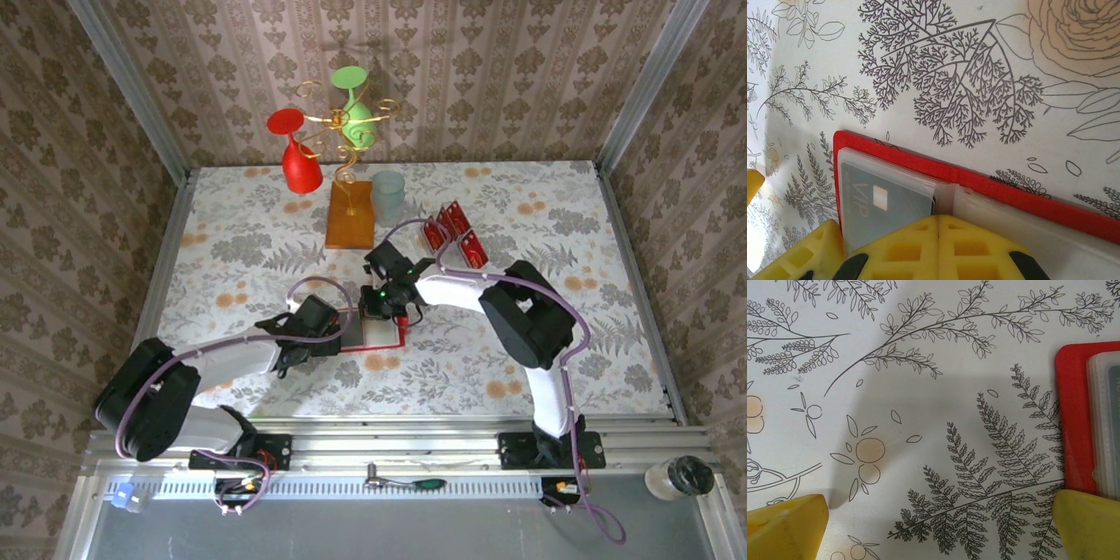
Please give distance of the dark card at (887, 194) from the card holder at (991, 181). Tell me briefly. Looks like 0.048 m.
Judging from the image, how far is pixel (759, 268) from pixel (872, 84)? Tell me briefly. About 0.291 m apart.
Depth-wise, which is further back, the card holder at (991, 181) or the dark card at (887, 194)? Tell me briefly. I think the dark card.
